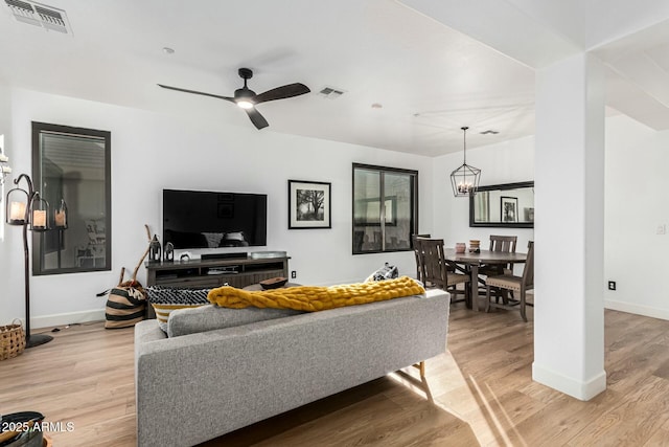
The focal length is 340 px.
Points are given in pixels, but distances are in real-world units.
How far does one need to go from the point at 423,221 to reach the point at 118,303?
5.40 metres

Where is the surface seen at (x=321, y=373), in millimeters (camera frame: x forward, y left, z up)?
(1943, 76, -866)

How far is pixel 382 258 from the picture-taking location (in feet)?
20.9

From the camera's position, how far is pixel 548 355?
2396 mm

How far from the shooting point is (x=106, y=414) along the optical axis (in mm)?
2072

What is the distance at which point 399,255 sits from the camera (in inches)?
260

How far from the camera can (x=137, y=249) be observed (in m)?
4.23

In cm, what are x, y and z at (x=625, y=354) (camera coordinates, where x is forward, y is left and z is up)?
(295, -256, -115)

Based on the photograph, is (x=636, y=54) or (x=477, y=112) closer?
(x=636, y=54)

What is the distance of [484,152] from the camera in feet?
19.8

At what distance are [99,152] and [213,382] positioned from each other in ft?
12.3

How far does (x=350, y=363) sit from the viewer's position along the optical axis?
2051 mm

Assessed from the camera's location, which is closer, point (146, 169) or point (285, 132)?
point (146, 169)

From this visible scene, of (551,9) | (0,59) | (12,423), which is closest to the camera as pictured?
(12,423)

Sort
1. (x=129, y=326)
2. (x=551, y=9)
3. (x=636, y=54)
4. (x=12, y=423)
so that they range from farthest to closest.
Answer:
(x=129, y=326) → (x=636, y=54) → (x=551, y=9) → (x=12, y=423)

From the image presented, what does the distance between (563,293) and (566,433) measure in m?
0.87

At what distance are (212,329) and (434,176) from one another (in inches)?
242

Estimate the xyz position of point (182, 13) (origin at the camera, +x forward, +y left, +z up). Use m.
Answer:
(2.25, 1.02, 1.41)

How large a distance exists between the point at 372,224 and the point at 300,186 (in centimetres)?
169

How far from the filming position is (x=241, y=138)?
195 inches

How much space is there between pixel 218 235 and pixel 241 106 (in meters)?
2.11

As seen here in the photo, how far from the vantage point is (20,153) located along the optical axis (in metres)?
3.64
